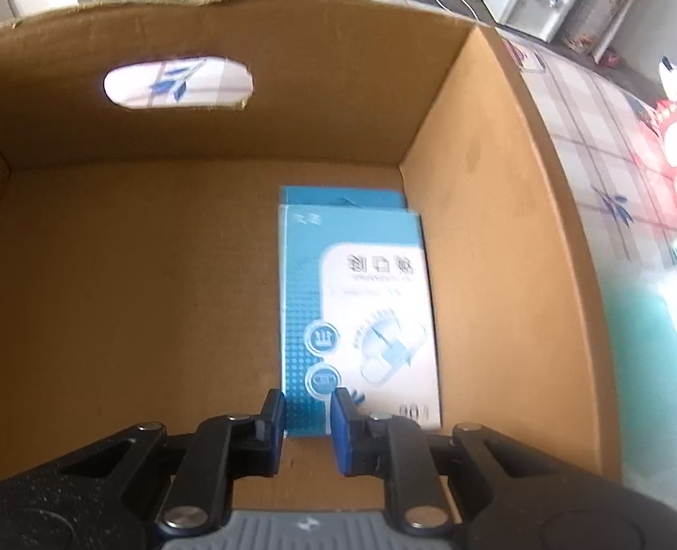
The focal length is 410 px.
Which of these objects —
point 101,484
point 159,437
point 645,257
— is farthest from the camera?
point 645,257

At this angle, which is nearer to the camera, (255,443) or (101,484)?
(101,484)

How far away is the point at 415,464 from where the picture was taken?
7.6 centimetres

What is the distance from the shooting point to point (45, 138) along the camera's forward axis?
0.581ft

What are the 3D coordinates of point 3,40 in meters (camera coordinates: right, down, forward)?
(-0.150, -0.115, 0.117)

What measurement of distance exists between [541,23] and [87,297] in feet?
5.82

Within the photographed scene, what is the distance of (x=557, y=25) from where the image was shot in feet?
4.09

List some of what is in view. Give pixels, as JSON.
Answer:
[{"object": "bag", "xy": [658, 368]}, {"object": "open cardboard carton", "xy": [194, 128]}]

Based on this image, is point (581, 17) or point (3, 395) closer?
point (3, 395)

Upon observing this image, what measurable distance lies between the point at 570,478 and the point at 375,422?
0.168 ft

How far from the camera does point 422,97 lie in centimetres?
18.2

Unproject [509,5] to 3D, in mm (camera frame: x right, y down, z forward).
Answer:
(678, -1054, 1230)

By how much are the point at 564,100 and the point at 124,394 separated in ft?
1.40

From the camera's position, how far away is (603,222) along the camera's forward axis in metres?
0.27

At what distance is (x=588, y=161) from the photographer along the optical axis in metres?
0.30

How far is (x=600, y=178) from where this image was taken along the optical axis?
295 mm

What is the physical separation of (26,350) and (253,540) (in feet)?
0.58

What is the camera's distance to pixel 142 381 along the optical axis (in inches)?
6.48
